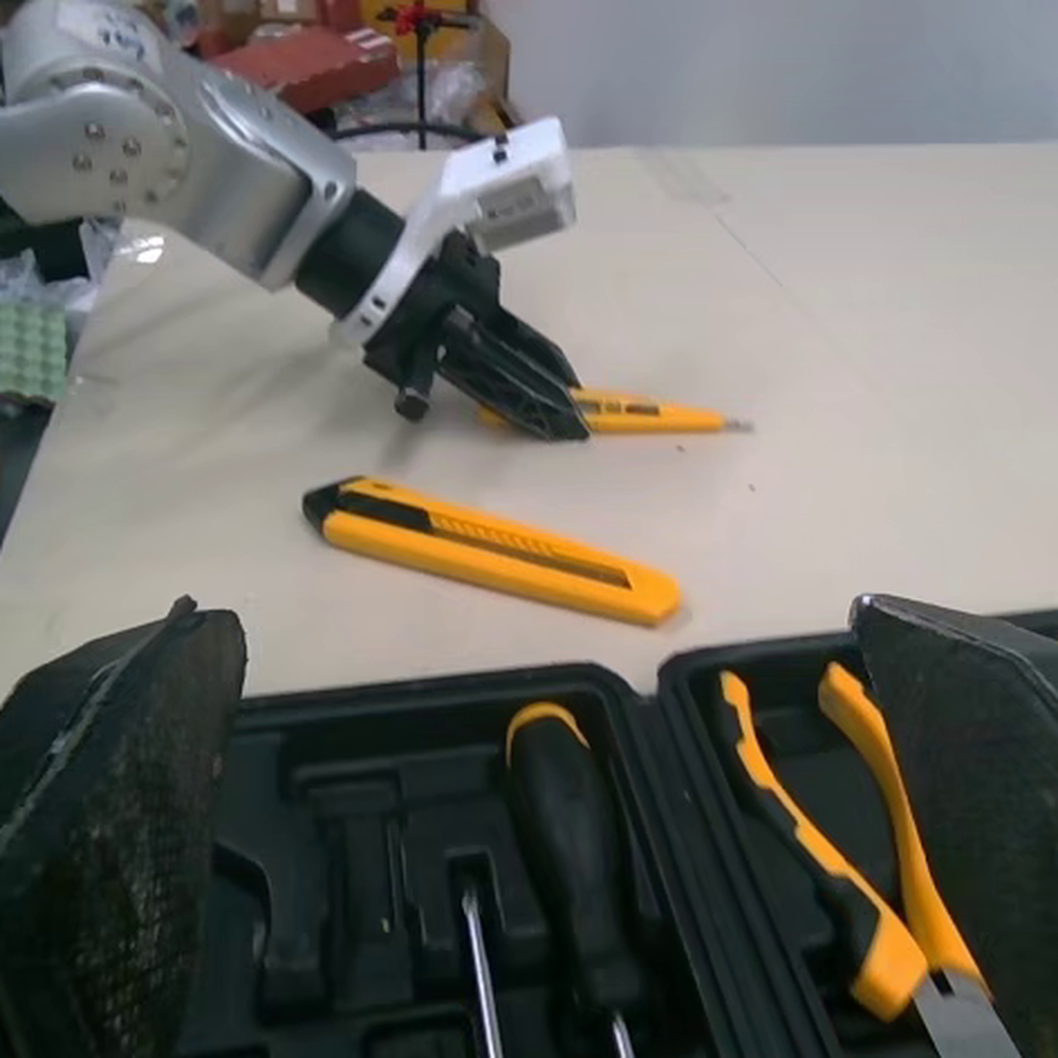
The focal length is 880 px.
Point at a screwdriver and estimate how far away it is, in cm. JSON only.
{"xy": [563, 808], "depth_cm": 21.3}
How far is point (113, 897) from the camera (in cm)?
6.3
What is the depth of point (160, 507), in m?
0.326
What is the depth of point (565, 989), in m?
0.191
